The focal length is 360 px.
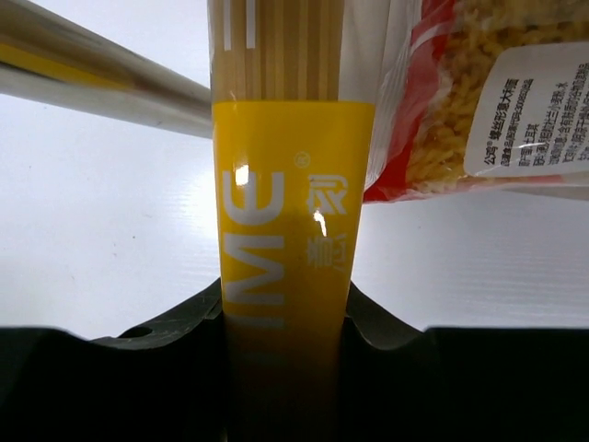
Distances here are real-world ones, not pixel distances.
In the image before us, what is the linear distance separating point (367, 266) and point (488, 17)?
192mm

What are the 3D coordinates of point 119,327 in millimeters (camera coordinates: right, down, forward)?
(-190, 112, 370)

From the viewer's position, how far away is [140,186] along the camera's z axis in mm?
345

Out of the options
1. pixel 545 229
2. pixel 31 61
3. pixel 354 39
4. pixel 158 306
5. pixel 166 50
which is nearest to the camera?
pixel 354 39

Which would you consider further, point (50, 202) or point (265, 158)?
point (50, 202)

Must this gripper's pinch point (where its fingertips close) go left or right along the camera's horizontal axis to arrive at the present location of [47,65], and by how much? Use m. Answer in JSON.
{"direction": "left", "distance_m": 0.062}

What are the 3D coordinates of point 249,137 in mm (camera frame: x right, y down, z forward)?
(-11, -16, 73)

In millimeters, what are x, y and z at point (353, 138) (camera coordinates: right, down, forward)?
(10, -16, 74)

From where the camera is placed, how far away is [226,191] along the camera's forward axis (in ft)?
0.25

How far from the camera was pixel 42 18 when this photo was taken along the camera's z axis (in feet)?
0.31

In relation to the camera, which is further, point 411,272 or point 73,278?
point 73,278

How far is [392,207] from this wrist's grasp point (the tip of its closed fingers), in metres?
0.16

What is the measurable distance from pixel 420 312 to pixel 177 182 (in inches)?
9.46

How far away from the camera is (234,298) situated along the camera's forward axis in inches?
3.24

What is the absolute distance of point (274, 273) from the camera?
7.9 centimetres

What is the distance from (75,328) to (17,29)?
38.4 centimetres

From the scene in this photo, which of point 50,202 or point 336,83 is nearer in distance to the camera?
point 336,83

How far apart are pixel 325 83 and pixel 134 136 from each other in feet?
1.05

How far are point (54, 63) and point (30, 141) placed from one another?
1.171 feet

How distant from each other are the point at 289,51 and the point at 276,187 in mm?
26

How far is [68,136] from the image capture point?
36.1cm

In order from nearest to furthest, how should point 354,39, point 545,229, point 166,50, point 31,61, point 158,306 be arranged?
point 354,39 < point 31,61 < point 545,229 < point 166,50 < point 158,306

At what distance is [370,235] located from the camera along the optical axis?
0.951 feet

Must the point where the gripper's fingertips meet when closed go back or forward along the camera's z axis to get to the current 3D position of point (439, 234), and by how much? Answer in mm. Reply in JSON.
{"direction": "forward", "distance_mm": 126}

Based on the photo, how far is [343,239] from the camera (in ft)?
0.26

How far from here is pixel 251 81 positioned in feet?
0.23

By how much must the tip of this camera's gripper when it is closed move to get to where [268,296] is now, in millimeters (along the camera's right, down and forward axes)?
(-2, -2, -69)
